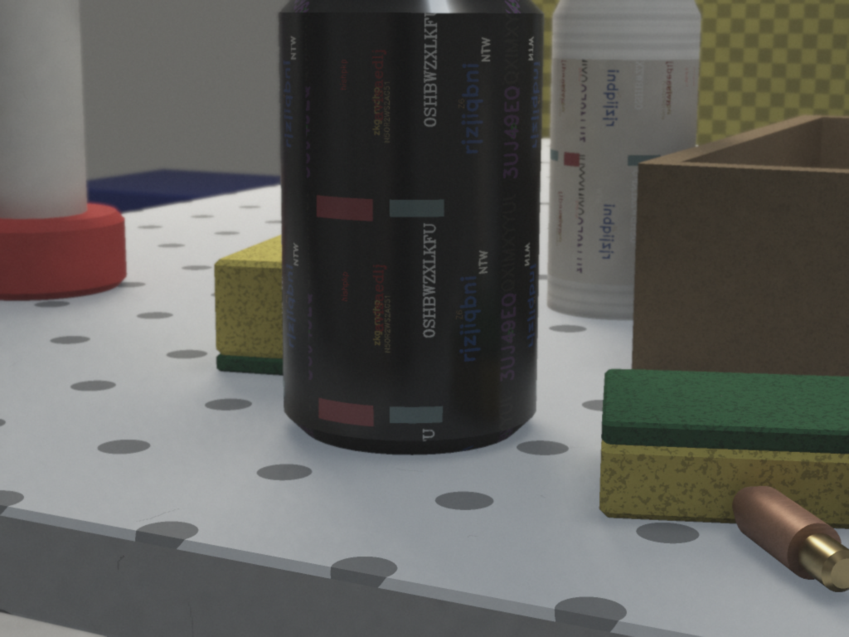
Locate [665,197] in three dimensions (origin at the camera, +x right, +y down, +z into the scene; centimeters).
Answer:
(8.4, -4.2, 51.9)

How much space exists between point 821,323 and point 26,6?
14.54 inches

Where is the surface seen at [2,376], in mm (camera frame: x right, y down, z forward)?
(-148, 20, 526)

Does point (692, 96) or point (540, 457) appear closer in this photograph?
point (540, 457)

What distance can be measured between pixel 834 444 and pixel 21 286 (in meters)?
0.41

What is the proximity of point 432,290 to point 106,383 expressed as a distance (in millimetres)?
152

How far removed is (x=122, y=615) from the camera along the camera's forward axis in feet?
1.23

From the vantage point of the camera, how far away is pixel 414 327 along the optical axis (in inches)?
16.53

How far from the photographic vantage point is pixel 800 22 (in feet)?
4.71

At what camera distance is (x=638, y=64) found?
60.7 centimetres

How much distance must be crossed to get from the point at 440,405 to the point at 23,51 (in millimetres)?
327

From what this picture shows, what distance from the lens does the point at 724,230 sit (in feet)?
1.68

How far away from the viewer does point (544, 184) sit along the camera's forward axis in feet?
3.74

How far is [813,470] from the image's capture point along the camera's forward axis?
368mm

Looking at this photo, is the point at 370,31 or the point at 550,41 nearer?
the point at 370,31

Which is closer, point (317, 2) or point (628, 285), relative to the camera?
point (317, 2)

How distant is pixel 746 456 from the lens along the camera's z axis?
370 millimetres
